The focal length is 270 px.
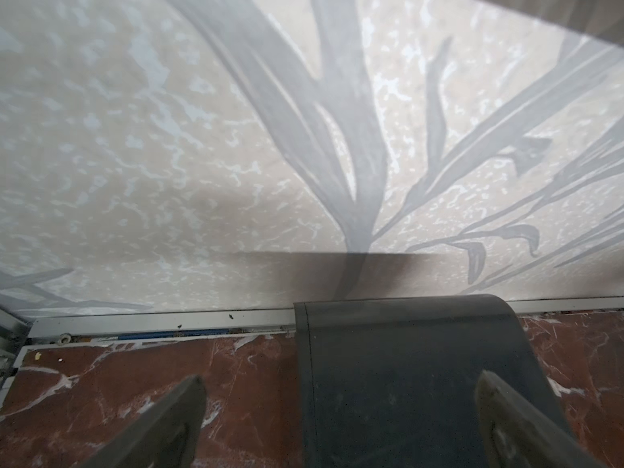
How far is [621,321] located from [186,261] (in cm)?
74.7

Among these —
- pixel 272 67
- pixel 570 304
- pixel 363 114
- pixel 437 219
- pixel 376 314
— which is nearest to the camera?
pixel 272 67

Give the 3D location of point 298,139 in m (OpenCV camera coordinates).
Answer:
(-0.008, -0.062, 0.191)

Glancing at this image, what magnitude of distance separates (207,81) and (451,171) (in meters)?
0.19

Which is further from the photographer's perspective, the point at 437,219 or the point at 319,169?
the point at 437,219

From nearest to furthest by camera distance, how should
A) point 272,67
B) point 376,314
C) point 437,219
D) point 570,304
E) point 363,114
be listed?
point 272,67 < point 363,114 < point 376,314 < point 437,219 < point 570,304

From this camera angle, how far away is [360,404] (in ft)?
0.55

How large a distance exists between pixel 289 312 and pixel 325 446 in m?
0.24

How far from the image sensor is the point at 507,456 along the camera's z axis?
7.4 centimetres

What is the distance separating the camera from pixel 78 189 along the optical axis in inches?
8.30

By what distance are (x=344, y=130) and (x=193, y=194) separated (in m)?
0.13

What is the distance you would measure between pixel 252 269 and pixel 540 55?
0.982 feet

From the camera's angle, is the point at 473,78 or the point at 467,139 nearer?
the point at 473,78

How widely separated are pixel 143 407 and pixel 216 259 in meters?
0.17

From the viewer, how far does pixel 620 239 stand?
13.54 inches

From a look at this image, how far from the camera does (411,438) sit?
162 millimetres

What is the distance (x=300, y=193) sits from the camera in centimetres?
23.2

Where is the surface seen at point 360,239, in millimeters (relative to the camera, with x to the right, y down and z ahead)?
(54, 6, 291)

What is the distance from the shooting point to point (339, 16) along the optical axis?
137mm

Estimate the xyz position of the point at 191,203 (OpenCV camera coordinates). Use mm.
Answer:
(-96, -23, 231)

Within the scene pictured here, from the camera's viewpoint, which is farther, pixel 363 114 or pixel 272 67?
pixel 363 114

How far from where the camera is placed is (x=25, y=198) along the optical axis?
213mm

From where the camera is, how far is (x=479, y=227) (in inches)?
11.51
